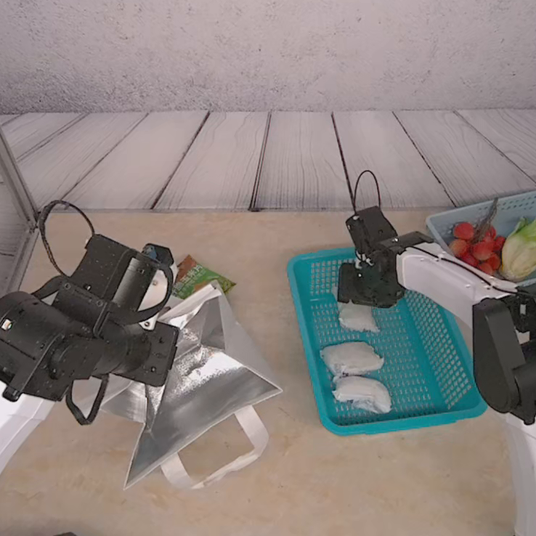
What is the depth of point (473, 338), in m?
0.62
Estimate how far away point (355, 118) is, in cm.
109.3
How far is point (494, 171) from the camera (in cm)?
120.0
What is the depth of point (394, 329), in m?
1.04
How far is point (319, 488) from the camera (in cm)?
85.2
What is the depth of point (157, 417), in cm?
92.2
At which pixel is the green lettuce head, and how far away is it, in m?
(533, 243), 1.086 m
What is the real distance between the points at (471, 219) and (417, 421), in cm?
52.1
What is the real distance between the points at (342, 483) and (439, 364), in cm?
25.9
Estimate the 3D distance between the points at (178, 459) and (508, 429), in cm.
39.4
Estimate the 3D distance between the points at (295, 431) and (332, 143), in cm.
57.7
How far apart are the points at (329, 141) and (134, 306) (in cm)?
73.3
